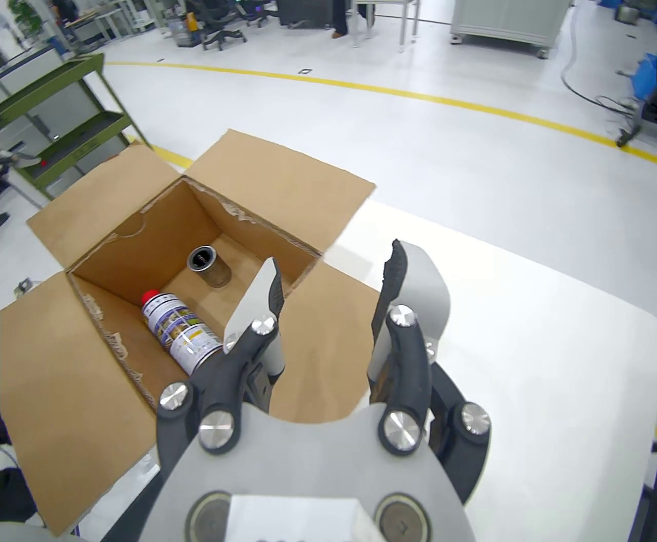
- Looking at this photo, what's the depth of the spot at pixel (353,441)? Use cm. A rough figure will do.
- 6 cm
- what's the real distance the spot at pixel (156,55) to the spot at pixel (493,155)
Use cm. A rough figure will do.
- 494 cm
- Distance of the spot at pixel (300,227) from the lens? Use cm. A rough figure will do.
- 31 cm
